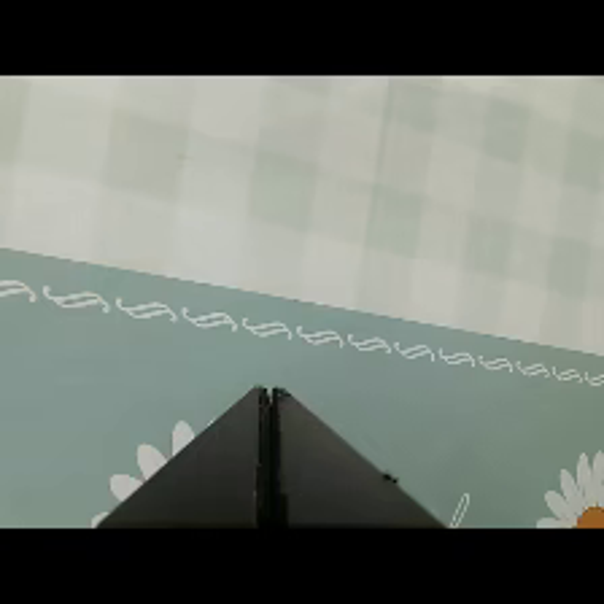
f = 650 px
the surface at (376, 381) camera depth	39.3 cm
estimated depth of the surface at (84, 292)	31.5 cm
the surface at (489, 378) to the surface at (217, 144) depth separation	9.2 cm
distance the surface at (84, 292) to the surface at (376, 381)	17.9 cm
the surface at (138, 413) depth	32.7 cm
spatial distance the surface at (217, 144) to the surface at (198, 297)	8.2 cm
